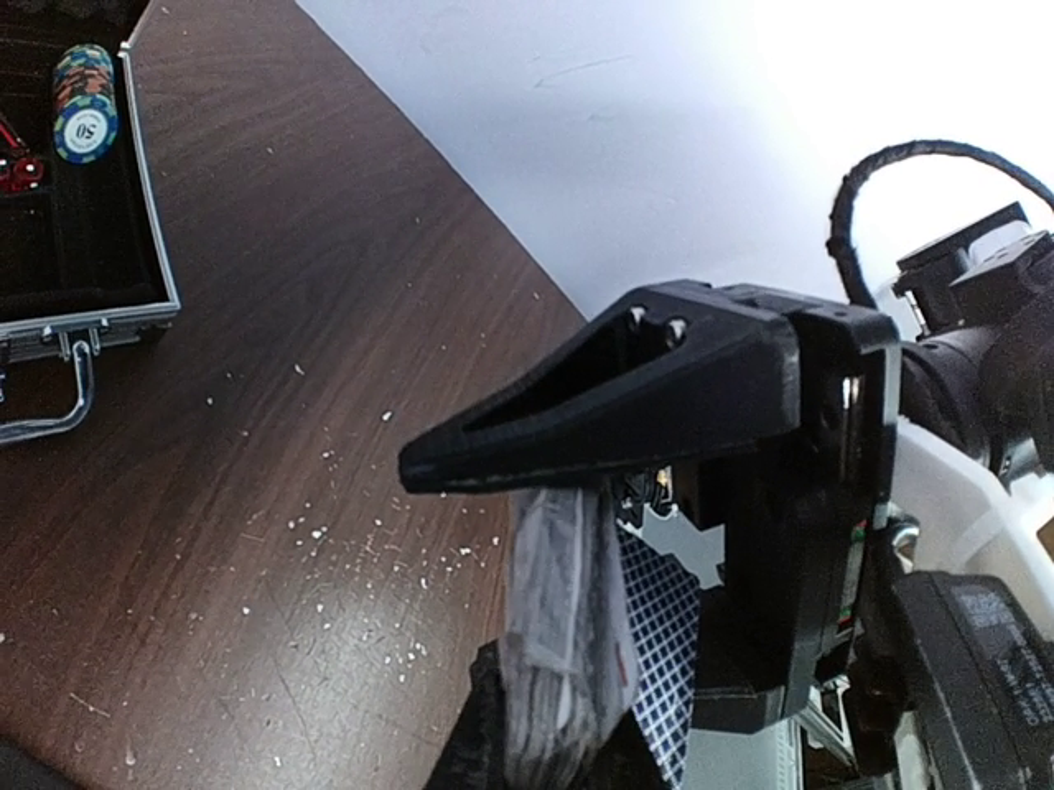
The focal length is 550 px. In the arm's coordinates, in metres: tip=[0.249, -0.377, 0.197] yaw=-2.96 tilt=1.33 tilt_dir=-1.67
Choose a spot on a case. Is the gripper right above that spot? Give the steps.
Case: pixel (86, 272)
Spot straight below the gripper: (225, 733)
Offset right in the image ≈ -0.155 m
Offset up in the image ≈ 0.158 m
Image right, in the arm's axes = (cos(yaw), sin(yaw)) = (cos(-2.96), sin(-2.96)) = (-0.984, -0.181)
Image up, in the arm's axes = (-sin(yaw), cos(yaw)) = (0.181, -0.984)
Move = offset right × image right + offset up × image up = -0.155 × (-0.984, -0.181) + 0.158 × (0.181, -0.984) = (0.181, -0.127) m
Goal = tip + move = (0.249, -0.377) + (0.181, -0.127) = (0.430, -0.504) m
Distance to move = √(0.181² + (-0.127)²) = 0.221 m
Lined up (within 0.02 m)? 0.221 ≥ 0.02, so no
